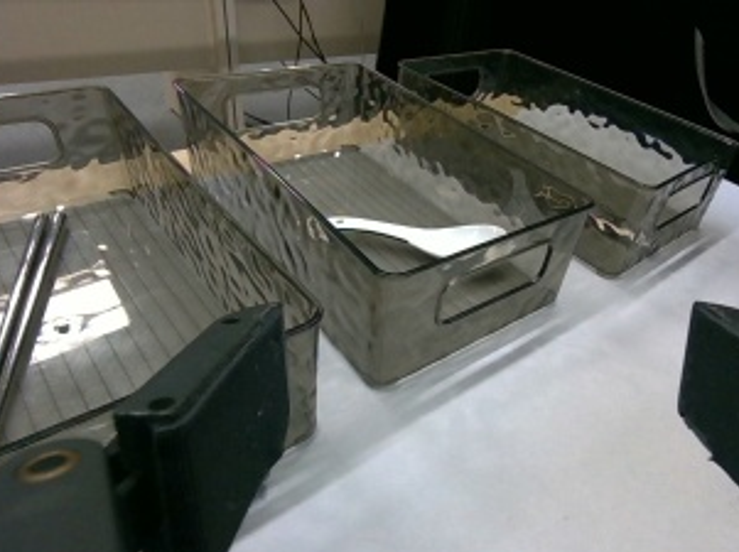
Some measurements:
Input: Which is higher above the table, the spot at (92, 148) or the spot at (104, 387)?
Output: The spot at (92, 148)
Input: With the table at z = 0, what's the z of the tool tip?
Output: 14.3 cm
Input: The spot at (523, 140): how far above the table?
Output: 6.7 cm
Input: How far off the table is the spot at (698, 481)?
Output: 0.0 cm
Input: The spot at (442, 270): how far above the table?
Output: 7.4 cm
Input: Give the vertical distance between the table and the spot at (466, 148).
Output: 6.2 cm
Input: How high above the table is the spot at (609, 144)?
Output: 3.3 cm
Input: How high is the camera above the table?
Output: 21.8 cm
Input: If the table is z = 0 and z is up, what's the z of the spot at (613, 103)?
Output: 6.8 cm
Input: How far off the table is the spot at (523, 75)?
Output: 6.0 cm
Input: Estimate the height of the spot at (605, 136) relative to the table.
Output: 3.8 cm
